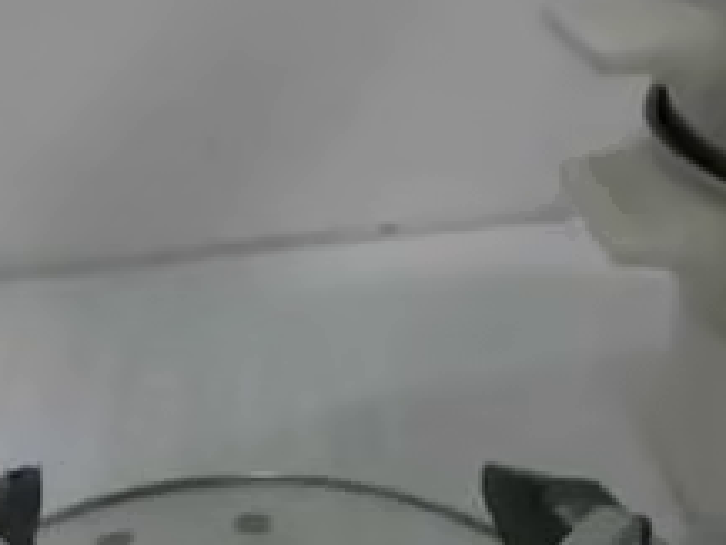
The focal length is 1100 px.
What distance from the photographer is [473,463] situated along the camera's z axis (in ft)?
1.53

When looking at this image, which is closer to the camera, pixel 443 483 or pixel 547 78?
pixel 443 483

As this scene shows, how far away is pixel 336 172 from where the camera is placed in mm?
677

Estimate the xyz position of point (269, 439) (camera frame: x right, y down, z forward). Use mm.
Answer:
(-43, 74, 490)

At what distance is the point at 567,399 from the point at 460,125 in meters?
0.22

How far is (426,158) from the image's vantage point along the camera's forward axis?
67.9 centimetres

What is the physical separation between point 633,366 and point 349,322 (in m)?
0.14

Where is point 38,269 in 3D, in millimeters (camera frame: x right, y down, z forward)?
(-207, -2, 680)

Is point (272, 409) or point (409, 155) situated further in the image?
point (409, 155)

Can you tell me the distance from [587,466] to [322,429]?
113mm

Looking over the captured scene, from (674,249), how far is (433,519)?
5.65 inches

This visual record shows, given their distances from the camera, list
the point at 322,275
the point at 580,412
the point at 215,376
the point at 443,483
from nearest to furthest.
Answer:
1. the point at 443,483
2. the point at 580,412
3. the point at 215,376
4. the point at 322,275

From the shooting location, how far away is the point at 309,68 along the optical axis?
651 mm

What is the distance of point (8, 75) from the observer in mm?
634

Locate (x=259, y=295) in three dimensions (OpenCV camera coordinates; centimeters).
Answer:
(-6.1, 1.3, 62.4)

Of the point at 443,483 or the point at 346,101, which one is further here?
the point at 346,101

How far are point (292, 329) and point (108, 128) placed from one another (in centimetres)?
17.9

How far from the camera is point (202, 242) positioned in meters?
0.68

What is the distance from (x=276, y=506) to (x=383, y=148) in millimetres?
296

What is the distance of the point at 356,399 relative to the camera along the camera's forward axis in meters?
0.52

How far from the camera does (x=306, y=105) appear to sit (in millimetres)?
659

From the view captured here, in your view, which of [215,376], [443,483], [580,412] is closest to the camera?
[443,483]

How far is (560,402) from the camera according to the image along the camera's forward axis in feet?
1.65
